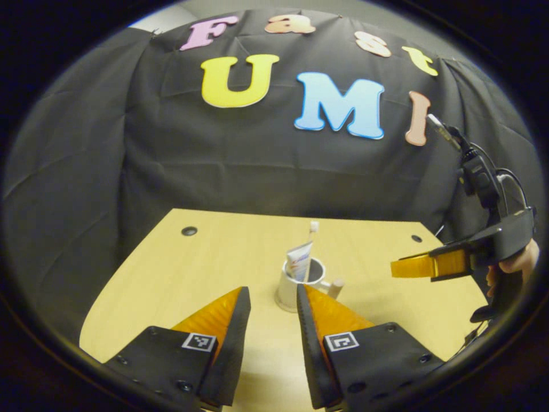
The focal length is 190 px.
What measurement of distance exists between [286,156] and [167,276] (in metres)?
0.765

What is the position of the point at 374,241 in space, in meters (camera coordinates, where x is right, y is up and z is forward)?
(0.427, -0.171, 0.671)

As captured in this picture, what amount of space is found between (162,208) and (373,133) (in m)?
1.303

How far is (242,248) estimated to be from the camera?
1.987ft

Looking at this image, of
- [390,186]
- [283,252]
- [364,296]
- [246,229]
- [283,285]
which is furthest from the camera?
[390,186]

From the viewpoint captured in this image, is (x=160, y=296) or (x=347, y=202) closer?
(x=160, y=296)

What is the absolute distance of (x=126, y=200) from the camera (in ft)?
3.113

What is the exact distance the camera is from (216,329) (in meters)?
0.072

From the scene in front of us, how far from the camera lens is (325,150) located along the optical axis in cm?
82.9

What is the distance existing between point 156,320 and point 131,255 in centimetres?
31.3

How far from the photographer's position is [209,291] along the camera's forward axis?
1.354 ft

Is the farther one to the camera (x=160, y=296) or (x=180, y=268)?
(x=180, y=268)

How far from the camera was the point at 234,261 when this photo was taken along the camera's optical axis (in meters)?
0.537

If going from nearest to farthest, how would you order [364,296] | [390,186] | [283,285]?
[283,285]
[364,296]
[390,186]

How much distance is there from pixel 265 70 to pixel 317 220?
899mm

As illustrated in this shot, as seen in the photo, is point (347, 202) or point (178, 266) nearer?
point (178, 266)

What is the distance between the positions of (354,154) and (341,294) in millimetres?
731

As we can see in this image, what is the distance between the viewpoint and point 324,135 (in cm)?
79.9

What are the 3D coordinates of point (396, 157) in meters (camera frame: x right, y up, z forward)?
(0.659, 0.300, 0.789)

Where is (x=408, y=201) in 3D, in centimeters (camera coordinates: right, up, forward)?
(81.3, 3.2, 88.4)

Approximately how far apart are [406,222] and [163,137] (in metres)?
1.505

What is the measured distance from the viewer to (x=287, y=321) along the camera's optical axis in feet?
1.157

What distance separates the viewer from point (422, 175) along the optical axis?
80.2 cm
